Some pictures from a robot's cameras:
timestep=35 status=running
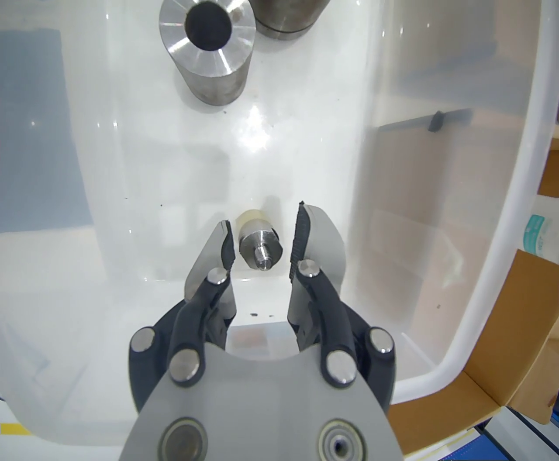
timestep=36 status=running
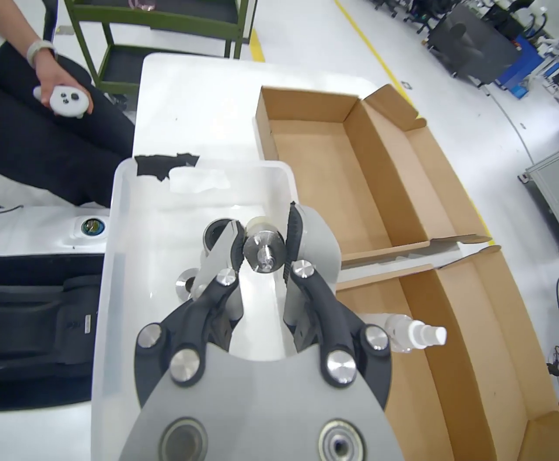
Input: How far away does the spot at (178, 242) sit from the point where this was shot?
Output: Close to 29.5 cm.
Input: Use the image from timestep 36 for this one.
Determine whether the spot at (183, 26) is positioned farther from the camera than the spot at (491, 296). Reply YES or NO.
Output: YES
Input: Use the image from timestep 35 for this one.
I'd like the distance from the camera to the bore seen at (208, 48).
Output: Close to 8.5 cm.
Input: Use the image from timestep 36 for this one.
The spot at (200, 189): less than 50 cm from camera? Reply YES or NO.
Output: YES
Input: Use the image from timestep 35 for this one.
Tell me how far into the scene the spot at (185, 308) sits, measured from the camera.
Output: Somewhere near 7.4 cm.
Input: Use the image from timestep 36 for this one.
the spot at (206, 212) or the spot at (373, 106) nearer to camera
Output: Going with the spot at (206, 212).
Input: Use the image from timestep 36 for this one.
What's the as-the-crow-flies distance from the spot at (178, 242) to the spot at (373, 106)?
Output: ~46.4 cm
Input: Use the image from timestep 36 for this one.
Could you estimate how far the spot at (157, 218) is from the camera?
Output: 30.0 cm, roughly.
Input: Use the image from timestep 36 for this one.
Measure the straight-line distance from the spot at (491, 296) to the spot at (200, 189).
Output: Just about 56.2 cm.
